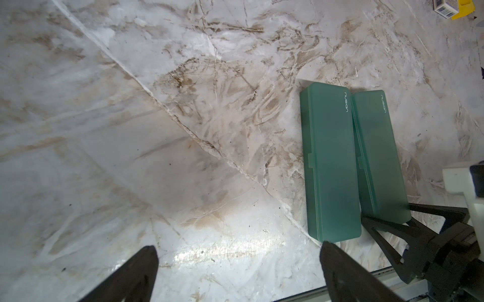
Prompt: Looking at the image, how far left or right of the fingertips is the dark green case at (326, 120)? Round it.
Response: Roughly 0.11m right for the dark green case at (326, 120).

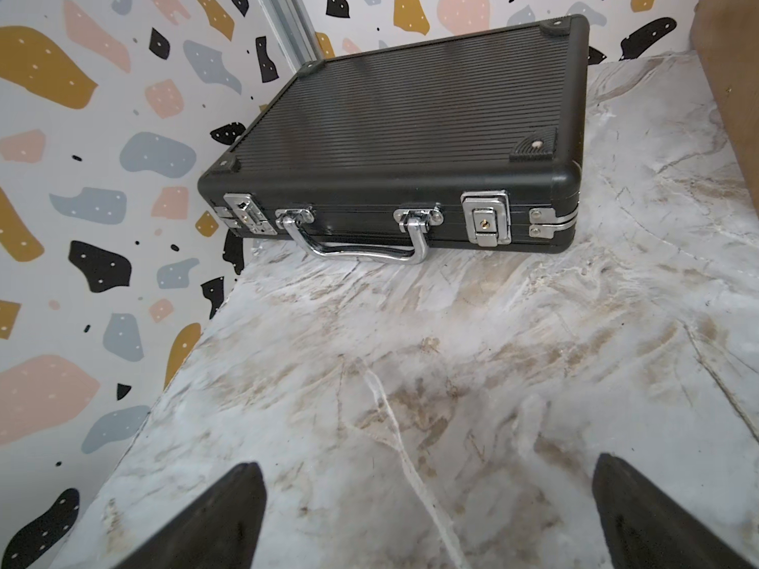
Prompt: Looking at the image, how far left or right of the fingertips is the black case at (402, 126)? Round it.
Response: Roughly 0.02m left for the black case at (402, 126).

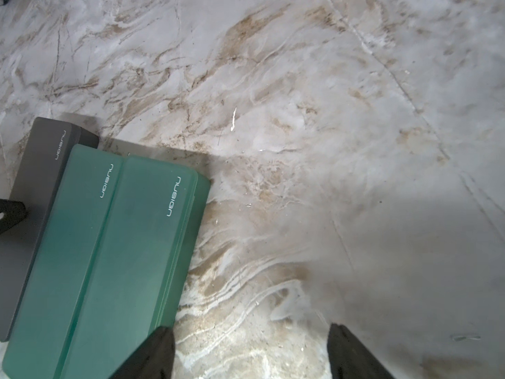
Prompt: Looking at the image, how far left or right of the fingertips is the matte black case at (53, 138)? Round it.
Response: Roughly 0.19m left for the matte black case at (53, 138).

